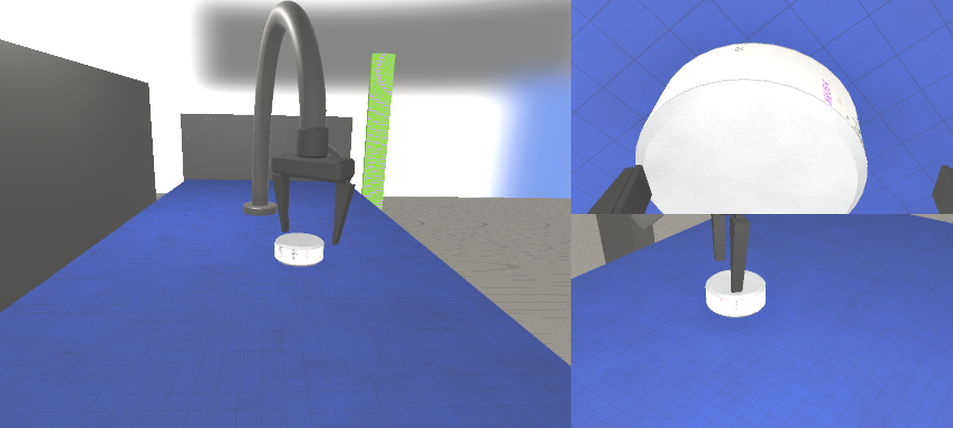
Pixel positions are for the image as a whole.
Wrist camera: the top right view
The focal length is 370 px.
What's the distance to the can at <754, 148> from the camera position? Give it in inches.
4.9 in
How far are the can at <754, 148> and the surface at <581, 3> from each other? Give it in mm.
81 mm
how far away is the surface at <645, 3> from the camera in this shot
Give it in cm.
13.5 cm
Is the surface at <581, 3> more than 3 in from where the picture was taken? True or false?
true
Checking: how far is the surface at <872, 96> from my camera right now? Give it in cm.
14.9 cm
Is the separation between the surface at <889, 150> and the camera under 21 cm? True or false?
true
